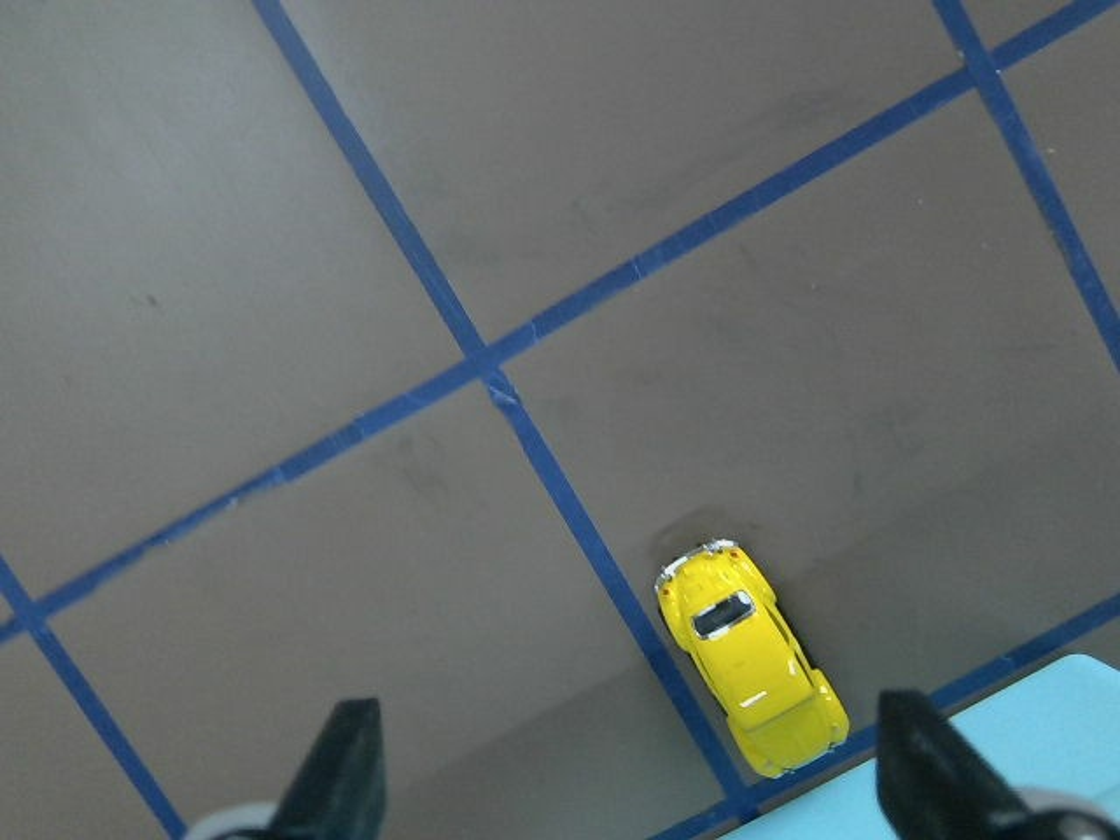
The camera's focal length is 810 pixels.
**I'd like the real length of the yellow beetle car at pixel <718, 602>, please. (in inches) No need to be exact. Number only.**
4

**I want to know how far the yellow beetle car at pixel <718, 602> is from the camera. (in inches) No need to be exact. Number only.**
13

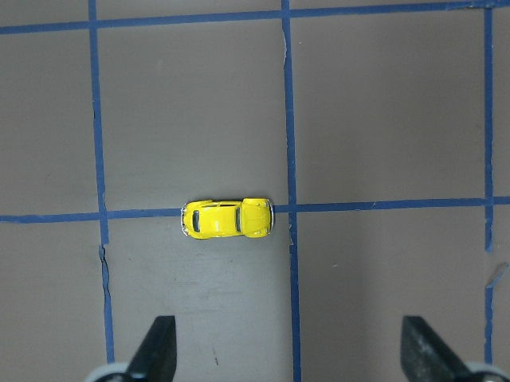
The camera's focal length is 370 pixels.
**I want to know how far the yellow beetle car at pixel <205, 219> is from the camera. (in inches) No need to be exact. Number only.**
17

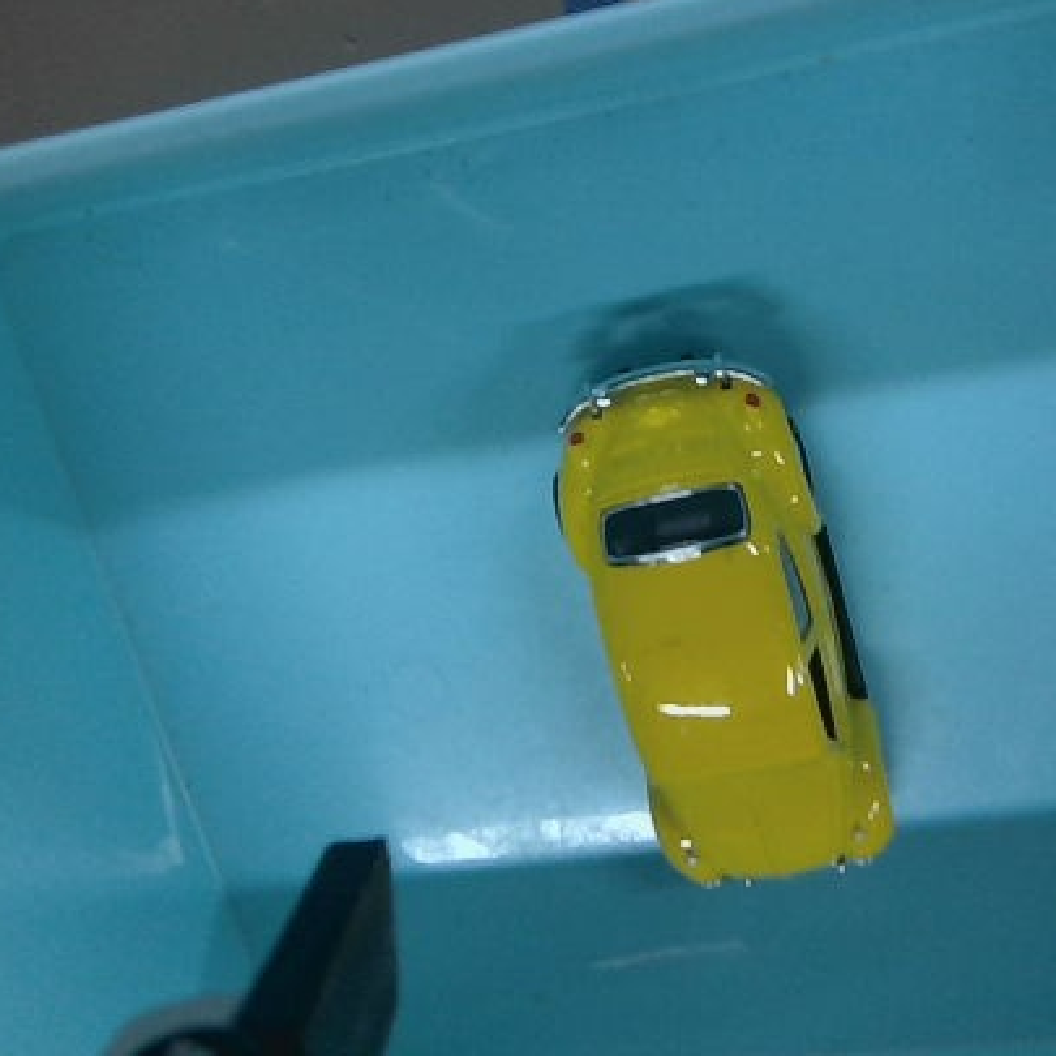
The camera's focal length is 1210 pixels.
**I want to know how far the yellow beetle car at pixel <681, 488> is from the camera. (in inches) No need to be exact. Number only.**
8

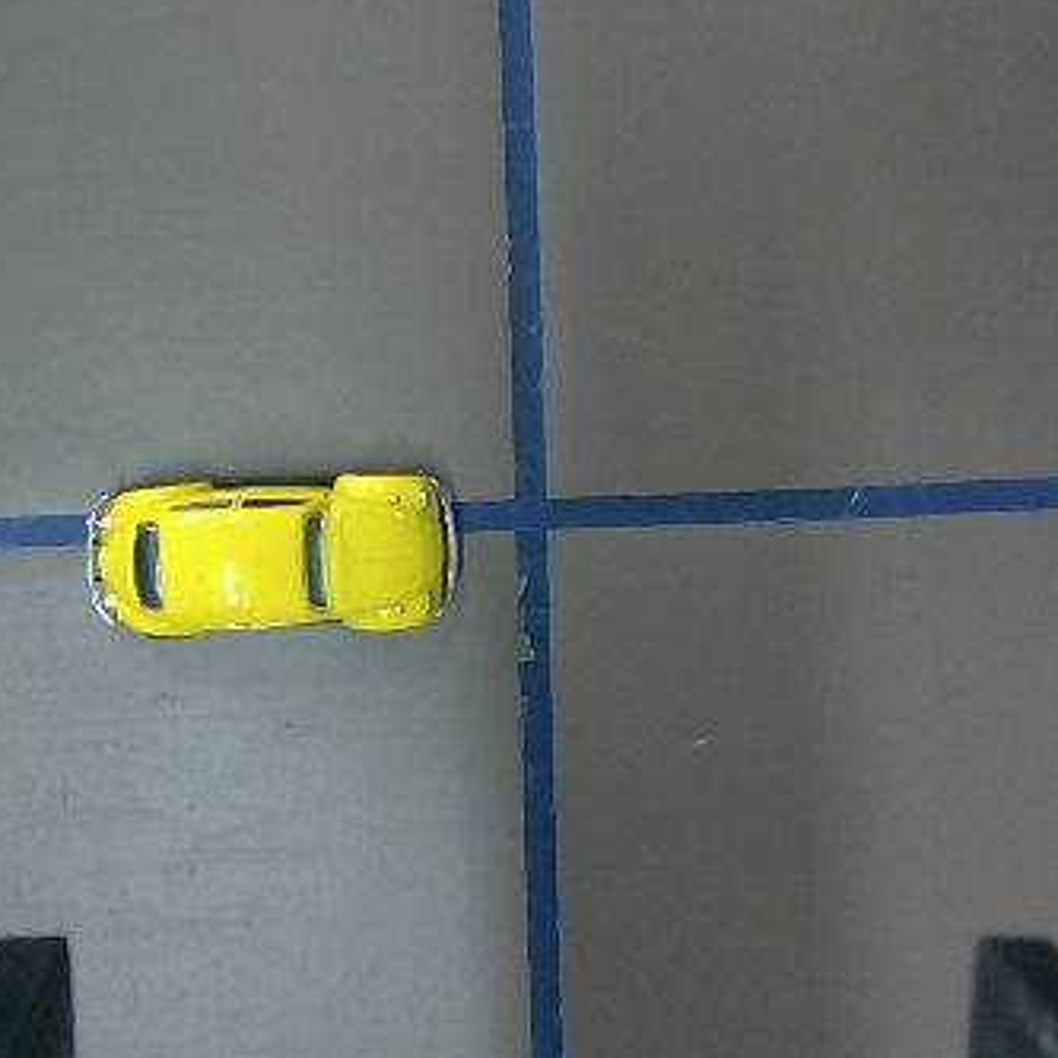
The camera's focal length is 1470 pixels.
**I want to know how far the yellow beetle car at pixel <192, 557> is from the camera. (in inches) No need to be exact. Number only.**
17

